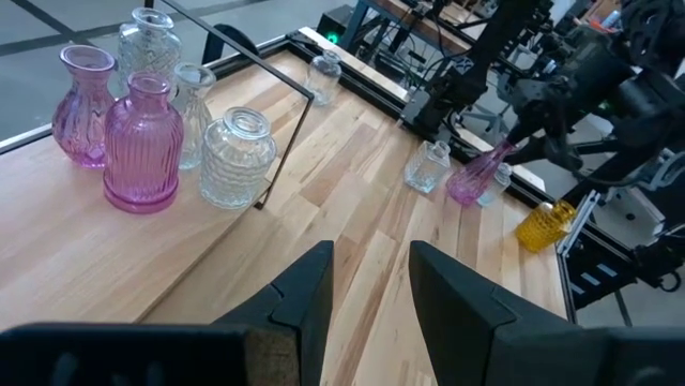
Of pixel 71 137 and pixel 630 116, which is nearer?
pixel 71 137

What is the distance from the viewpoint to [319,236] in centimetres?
47.1

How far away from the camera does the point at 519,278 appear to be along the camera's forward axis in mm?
599

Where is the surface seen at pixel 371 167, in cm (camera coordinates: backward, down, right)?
(-63.0, -5.1, 5.0)

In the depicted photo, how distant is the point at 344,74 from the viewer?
80.1cm

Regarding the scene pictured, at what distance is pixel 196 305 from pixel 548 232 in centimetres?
61.3

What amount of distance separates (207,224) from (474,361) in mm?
336

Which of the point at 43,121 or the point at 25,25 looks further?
the point at 25,25

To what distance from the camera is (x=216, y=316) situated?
344mm

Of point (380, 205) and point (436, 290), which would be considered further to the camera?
point (380, 205)

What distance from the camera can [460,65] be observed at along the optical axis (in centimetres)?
68.5

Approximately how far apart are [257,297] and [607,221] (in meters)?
4.103

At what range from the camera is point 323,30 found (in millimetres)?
2237

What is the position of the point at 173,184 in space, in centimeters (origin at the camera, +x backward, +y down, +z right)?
(-34.5, -1.1, -17.0)

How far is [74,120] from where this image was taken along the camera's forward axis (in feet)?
0.974

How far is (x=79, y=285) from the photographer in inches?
10.72

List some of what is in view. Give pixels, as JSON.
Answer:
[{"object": "clear vase", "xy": [429, 169]}]

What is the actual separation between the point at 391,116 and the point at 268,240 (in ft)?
1.577
